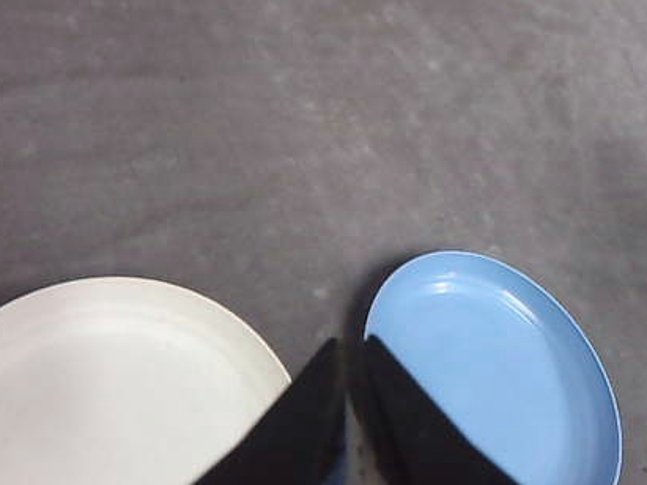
Operator: If the end effector should aim straight at the white plate at (76, 414), what in-plane move is needed, in centimeters?
Robot: Adjust 14.7 centimetres to the left and 17.4 centimetres down.
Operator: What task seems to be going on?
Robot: Possibly picking up or arranging dishes.
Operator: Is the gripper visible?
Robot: Yes, at the bottom edge.
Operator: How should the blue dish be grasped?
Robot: Pinch it gently by the rim.
